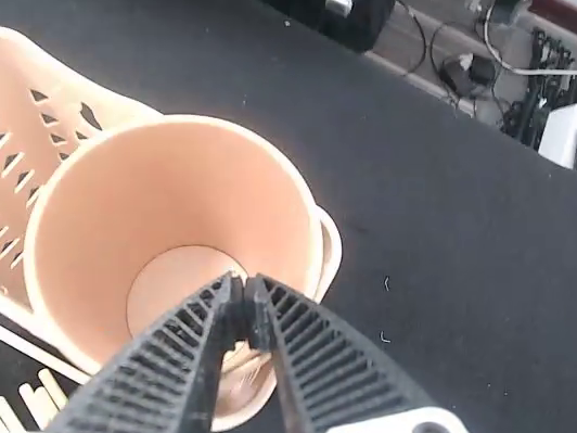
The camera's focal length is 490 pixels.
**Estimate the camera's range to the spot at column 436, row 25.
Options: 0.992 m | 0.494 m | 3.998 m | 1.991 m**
0.992 m

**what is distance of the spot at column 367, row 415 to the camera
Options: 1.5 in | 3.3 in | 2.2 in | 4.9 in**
3.3 in

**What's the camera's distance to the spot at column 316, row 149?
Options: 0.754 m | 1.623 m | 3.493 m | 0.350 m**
0.350 m

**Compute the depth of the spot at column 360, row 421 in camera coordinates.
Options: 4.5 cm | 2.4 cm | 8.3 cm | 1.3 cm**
8.3 cm

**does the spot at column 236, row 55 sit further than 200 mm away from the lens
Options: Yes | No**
Yes

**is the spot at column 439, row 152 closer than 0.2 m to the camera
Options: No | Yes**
No

